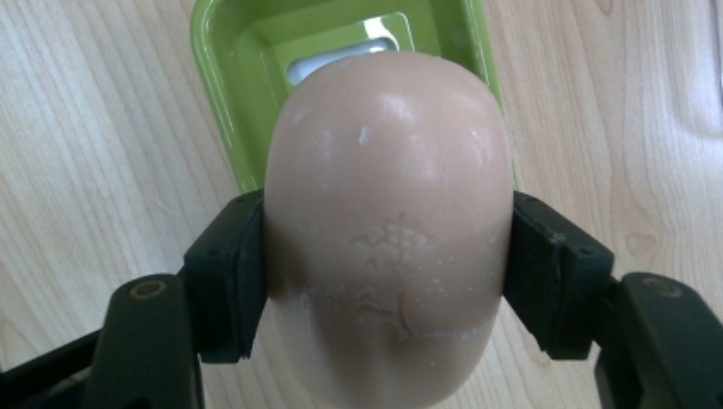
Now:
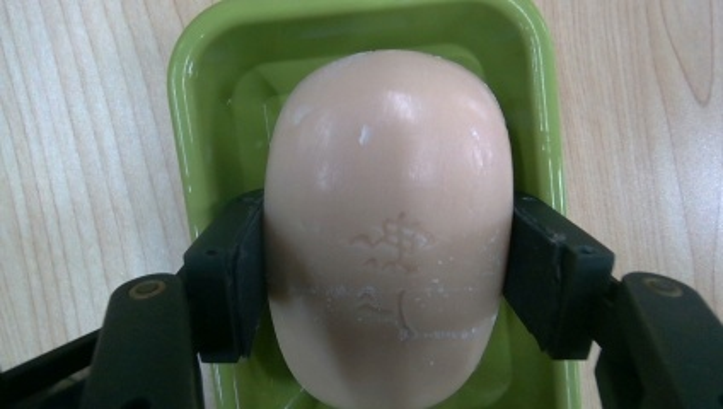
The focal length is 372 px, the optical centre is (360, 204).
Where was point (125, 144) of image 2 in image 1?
[145, 99]
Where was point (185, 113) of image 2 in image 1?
[202, 59]
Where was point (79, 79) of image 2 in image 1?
[96, 48]
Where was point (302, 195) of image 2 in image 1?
moved
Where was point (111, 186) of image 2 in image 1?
[139, 136]
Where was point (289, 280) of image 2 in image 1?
on the gripper
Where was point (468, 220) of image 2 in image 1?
moved
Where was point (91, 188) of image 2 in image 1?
[123, 139]
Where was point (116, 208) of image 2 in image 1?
[147, 153]
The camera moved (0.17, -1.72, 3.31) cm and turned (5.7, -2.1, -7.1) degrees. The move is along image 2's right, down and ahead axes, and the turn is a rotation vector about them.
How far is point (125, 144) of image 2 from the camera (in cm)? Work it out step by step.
Same point in image 1: (145, 99)
Lens distortion: small
Without the rotation = (145, 99) rotated by (-5.7, 2.1, 7.1) degrees = (180, 116)
Disparity in x = 180 - 125 = 55 px
Pixels from centre = 180 - 360 = -180 px
Depth = (focal length * move right - pixels from centre * move ahead) / disparity = (372 * 0.17 - (-180) * 3.31) / 55 = (63.24 - (-595.8)) / 55 = 659.04 / 55 = 12.0 cm
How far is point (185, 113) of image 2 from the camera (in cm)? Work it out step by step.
Same point in image 1: (202, 59)
Lens distortion: small
Without the rotation = (202, 59) rotated by (-5.7, 2.1, 7.1) degrees = (239, 85)
Disparity in x = 239 - 185 = 54 px
Pixels from centre = 239 - 360 = -121 px
Depth = (focal length * move right - pixels from centre * move ahead) / disparity = (372 * 0.17 - (-121) * 3.31) / 54 = (63.24 - (-400.51)) / 54 = 463.75 / 54 = 8.6 cm
